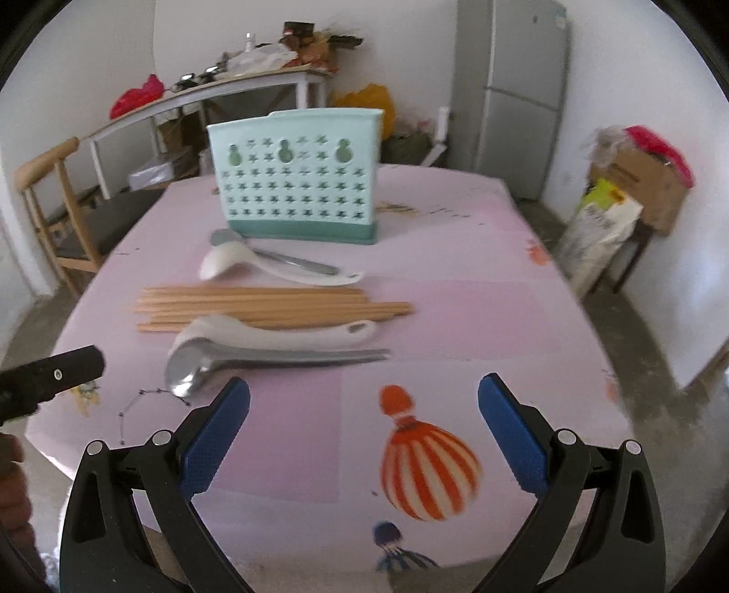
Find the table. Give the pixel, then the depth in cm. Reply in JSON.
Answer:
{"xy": [479, 283], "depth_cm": 26.7}

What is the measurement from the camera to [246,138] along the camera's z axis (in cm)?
23.6

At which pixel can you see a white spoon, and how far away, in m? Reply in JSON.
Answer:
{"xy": [252, 259], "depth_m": 0.254}

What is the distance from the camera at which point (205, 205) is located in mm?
399

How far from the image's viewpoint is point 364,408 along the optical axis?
0.174 meters

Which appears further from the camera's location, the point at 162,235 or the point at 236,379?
the point at 162,235

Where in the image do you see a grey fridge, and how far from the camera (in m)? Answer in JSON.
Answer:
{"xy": [520, 91], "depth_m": 1.156}

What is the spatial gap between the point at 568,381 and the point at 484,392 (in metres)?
0.151

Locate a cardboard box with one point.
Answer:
[638, 192]

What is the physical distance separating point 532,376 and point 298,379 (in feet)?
0.594

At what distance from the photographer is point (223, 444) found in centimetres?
7.9

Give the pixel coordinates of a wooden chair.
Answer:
(71, 202)

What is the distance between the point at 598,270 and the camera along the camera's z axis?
0.851m

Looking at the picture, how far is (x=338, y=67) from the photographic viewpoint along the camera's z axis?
1.514 meters

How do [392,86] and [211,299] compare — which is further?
[392,86]

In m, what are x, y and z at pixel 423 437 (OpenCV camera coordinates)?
(0.039, 0.085, 0.158)

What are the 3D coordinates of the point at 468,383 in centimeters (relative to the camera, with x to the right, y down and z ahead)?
(7.8, 6.0, 18.7)

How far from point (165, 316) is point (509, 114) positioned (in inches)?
76.13

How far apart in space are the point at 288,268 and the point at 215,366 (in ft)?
0.431

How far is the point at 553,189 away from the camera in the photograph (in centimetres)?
158.6

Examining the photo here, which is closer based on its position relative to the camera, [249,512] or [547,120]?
[249,512]

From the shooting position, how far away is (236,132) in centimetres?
23.0

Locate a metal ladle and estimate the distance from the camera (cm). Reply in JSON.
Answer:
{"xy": [237, 363], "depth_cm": 18.5}
